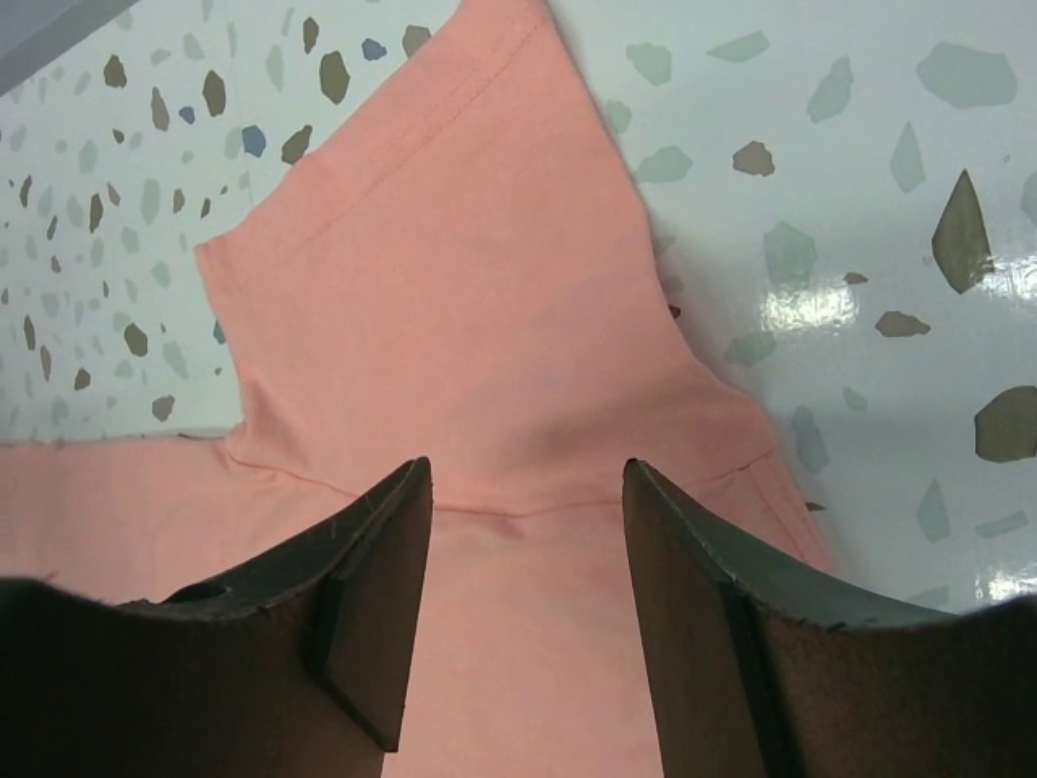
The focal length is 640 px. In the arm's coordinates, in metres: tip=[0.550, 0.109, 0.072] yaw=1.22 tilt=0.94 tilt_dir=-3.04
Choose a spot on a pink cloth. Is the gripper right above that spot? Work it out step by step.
Pink cloth: pixel (441, 292)
Going straight down, the gripper lands at: (615, 448)
Error right in the image ≈ -0.064 m
Error up in the image ≈ 0.050 m
Image right, in the arm's axes = (cos(yaw), sin(yaw)) = (cos(1.22), sin(1.22)) = (0.344, 0.939)
Image up, in the arm's axes = (-sin(yaw), cos(yaw)) = (-0.939, 0.344)
Move = error right × image right + error up × image up = -0.064 × (0.344, 0.939) + 0.050 × (-0.939, 0.344) = (-0.069, -0.043) m
New position = tip + move = (0.550, 0.109) + (-0.069, -0.043) = (0.481, 0.066) m
Distance to move = √((-0.069)² + (-0.043)²) = 0.081 m
Lined up (within 0.02 m)? 0.081 ≥ 0.02, so no
